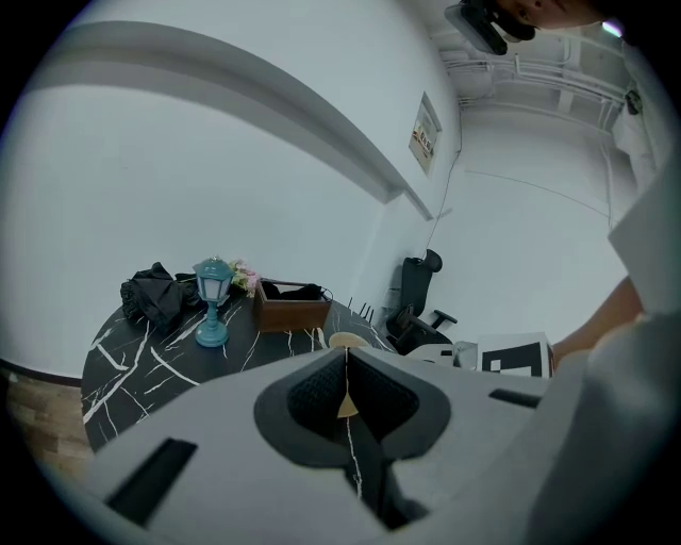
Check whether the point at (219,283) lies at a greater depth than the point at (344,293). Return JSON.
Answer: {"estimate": false}
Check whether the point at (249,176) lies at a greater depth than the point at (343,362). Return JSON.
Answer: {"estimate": true}
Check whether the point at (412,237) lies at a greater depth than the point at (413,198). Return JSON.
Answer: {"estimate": true}
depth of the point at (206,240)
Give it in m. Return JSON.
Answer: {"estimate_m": 0.488}
